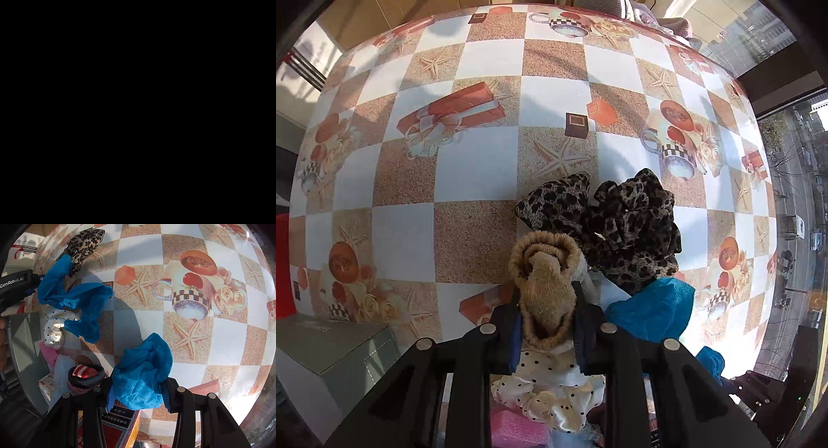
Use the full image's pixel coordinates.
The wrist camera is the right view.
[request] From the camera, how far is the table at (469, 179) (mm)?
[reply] It's 151mm away.
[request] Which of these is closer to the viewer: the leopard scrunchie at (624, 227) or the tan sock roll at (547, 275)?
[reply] The tan sock roll, I think.
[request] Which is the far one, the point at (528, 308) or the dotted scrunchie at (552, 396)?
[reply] The dotted scrunchie at (552, 396), it's more distant.
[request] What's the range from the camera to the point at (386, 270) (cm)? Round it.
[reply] Around 14cm.
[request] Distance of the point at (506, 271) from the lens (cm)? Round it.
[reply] About 15cm from the camera.
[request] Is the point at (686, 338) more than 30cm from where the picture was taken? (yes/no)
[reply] No
